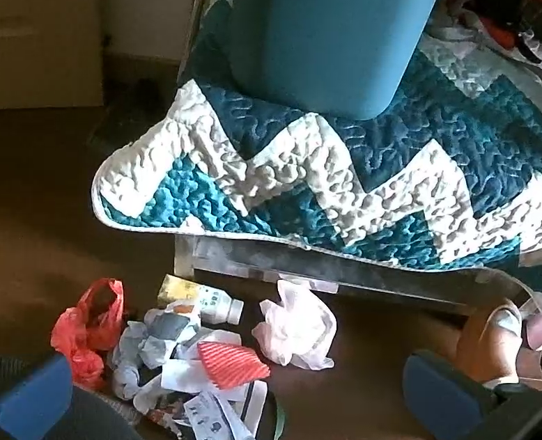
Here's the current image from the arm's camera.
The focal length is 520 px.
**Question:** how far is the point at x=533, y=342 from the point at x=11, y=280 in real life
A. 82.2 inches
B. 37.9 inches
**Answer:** B

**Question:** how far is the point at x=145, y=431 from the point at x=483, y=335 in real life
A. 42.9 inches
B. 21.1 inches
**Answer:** B

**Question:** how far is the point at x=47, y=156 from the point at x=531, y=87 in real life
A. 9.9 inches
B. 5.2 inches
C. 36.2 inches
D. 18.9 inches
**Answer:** C

